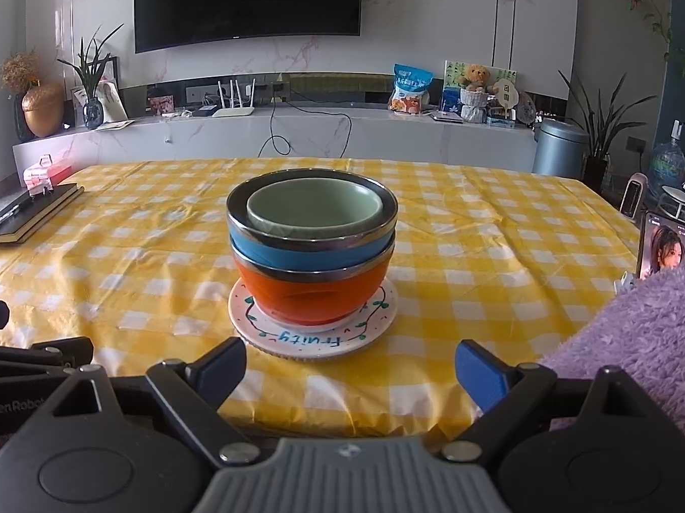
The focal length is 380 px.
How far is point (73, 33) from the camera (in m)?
1.525
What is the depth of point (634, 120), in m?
1.744
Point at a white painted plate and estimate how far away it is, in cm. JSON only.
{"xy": [286, 340], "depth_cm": 28.4}
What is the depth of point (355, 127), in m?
1.655
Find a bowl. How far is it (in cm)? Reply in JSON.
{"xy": [292, 297], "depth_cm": 25.5}
